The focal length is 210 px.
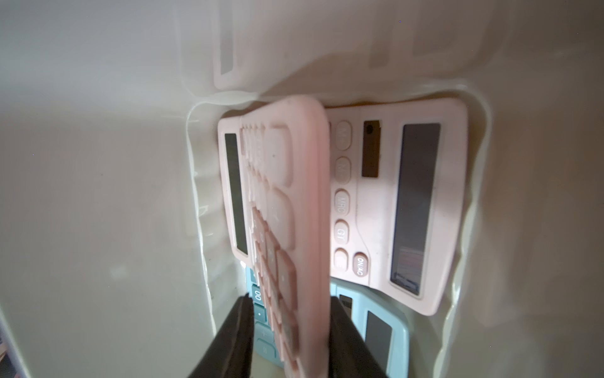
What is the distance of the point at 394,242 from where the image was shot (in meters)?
0.13

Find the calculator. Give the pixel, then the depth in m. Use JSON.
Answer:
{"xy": [304, 196], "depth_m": 0.066}

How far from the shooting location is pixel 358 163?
13.3cm

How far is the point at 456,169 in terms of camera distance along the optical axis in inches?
4.11

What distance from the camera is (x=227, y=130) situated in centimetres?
17.4

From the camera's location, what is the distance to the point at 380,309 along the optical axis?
0.494 feet

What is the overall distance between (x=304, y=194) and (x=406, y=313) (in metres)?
0.13

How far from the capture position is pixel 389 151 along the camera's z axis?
121 millimetres

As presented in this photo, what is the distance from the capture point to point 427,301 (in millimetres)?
125

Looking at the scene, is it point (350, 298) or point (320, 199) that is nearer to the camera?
point (320, 199)

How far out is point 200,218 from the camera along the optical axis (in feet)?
0.62

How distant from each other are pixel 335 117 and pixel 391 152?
3.8cm

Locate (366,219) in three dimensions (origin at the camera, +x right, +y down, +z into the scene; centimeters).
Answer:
(4.9, 1.9, 13.8)

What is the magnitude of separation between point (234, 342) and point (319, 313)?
29mm

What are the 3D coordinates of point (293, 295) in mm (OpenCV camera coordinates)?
(1, 35, 75)

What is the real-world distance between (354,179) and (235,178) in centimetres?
9.8

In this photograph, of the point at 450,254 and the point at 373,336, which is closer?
the point at 450,254

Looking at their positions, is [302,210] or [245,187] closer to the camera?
[302,210]
